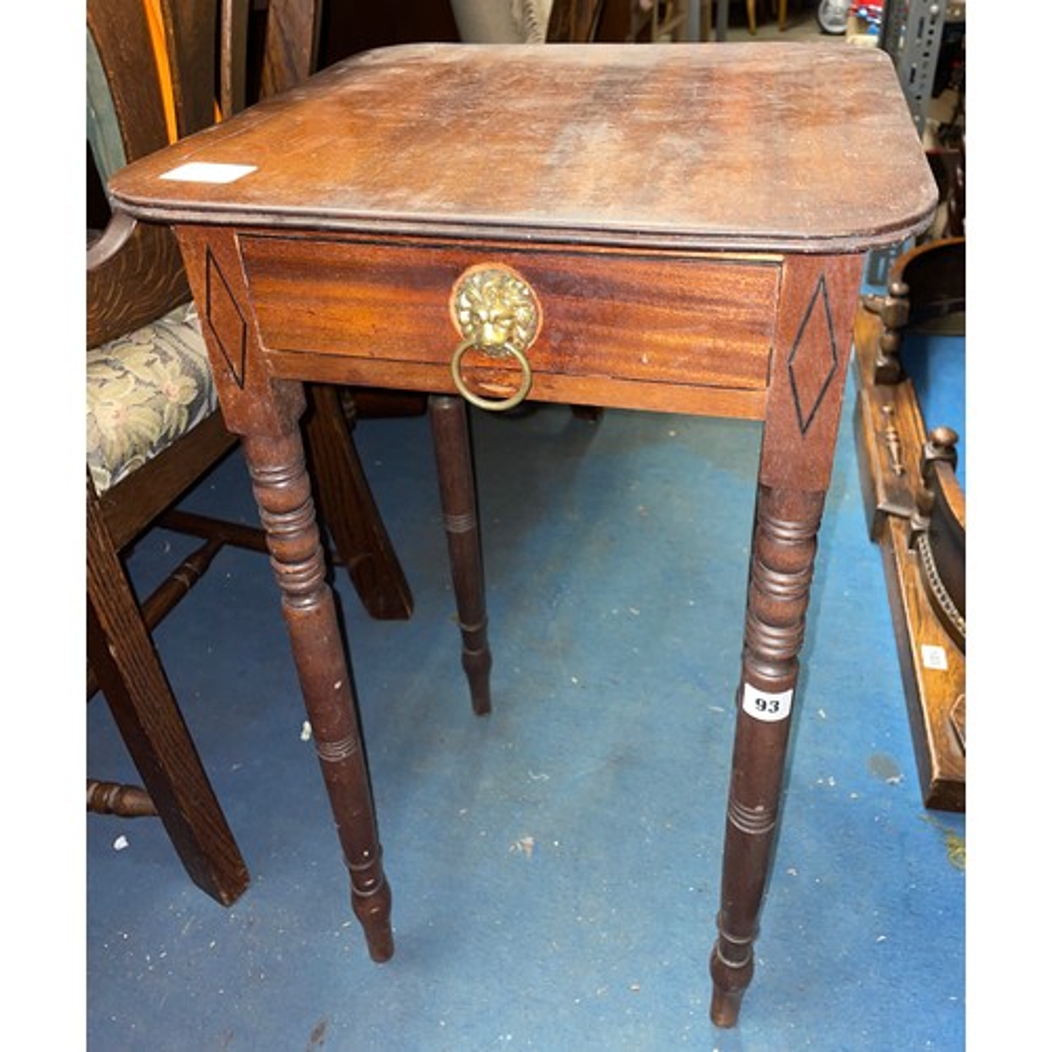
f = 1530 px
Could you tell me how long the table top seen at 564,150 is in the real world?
54.1 cm
